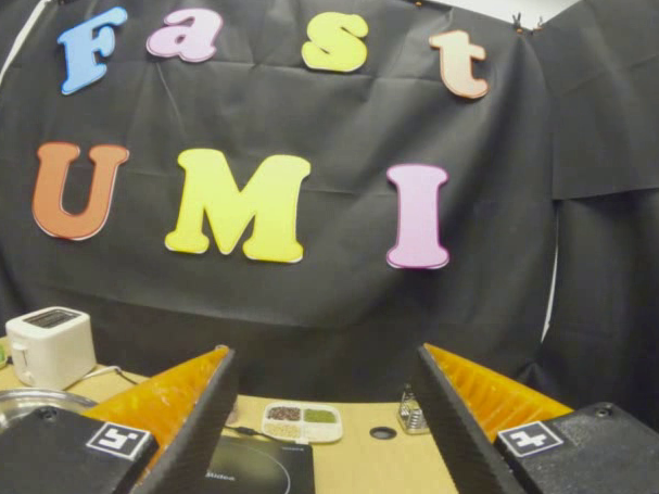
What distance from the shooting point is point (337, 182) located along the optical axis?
902mm

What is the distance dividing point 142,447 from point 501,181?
1.031 m

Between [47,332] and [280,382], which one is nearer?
[47,332]

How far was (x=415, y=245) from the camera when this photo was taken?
880 millimetres

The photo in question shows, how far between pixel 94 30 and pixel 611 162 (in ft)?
5.731

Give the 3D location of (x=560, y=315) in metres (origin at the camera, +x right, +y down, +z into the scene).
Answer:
(0.645, 0.232, 0.808)

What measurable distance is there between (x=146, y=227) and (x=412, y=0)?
1.267 meters

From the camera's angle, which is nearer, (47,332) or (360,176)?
(47,332)

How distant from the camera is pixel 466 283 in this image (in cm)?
89.2

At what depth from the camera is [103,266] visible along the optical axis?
80.4cm

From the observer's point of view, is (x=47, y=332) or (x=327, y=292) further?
(x=327, y=292)

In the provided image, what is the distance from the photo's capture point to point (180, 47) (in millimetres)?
869

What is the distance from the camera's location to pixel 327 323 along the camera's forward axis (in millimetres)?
873

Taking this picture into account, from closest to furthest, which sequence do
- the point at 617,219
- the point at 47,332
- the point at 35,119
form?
the point at 47,332
the point at 617,219
the point at 35,119

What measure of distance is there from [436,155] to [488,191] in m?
0.187

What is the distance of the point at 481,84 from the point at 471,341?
2.874 ft

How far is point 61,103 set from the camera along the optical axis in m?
0.804

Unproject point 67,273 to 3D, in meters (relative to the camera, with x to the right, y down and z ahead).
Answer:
(-0.717, 0.101, 0.766)

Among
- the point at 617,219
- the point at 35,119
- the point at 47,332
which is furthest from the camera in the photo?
the point at 35,119

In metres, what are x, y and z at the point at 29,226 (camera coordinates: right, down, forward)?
(-0.898, -0.044, 0.760)

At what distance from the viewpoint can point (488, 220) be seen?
898mm

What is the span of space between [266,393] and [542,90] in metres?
1.354

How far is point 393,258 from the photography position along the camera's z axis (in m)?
0.880
